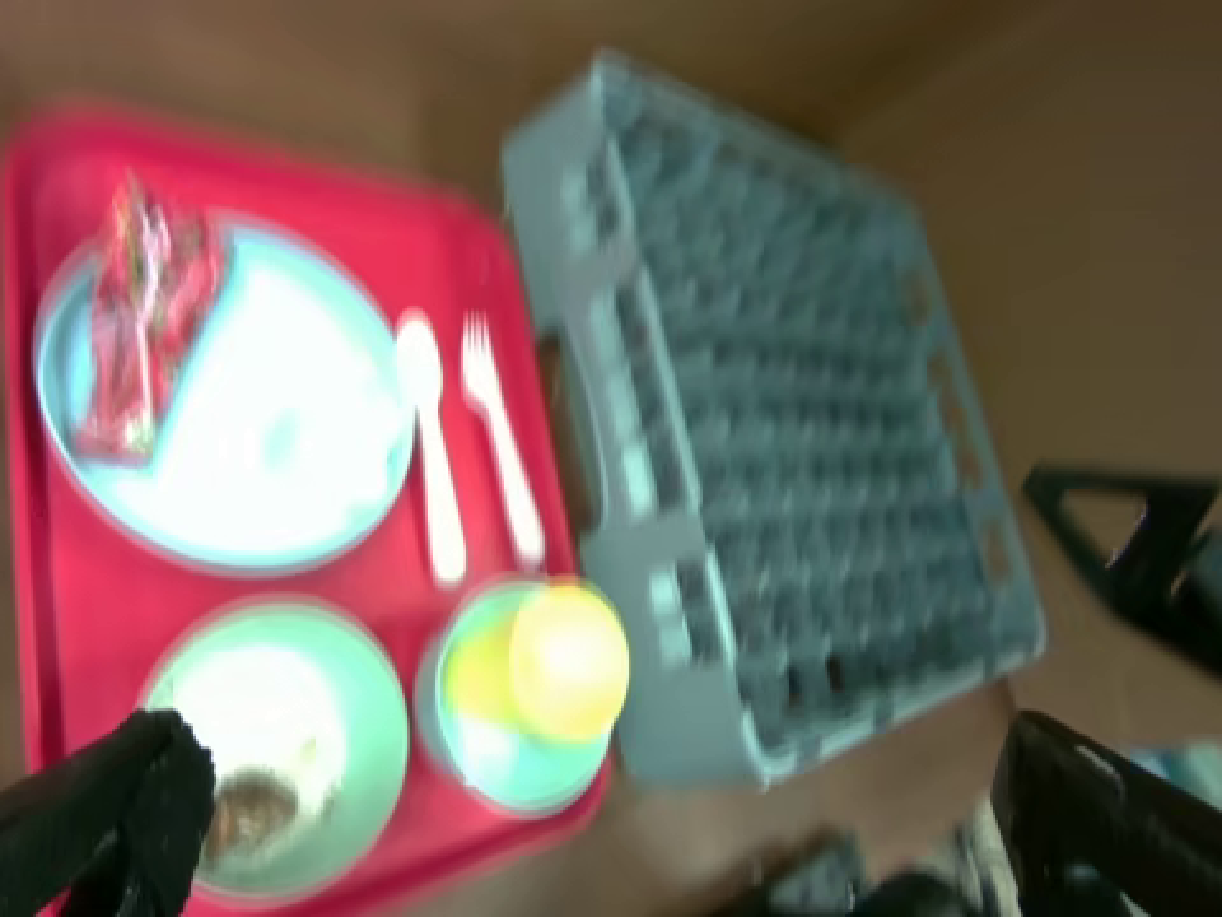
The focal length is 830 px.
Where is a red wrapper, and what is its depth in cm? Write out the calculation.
Position in the image: (161, 243)
Opposite edges: (128, 463), (171, 206)
Size in the image = sqrt((171 - 128)^2 + (463 - 206)^2) = 261 px
Real size ≈ 13.0 cm
Distance = focal length * real size / size in the image = 830 * 13.0 / 261 = 41.3 cm
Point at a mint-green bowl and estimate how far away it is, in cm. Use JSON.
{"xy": [299, 627], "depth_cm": 38.4}
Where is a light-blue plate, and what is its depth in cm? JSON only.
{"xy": [263, 487], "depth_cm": 42.2}
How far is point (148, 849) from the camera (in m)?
0.08
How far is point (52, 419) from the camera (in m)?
0.35
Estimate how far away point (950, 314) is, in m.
0.94
